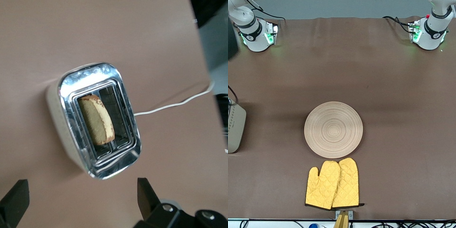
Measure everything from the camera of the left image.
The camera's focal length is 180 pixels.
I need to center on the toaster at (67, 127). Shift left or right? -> Left.
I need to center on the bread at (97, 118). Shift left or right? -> Right.
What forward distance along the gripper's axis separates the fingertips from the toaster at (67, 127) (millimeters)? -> 215mm.
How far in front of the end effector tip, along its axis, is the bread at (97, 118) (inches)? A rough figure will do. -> 8in.
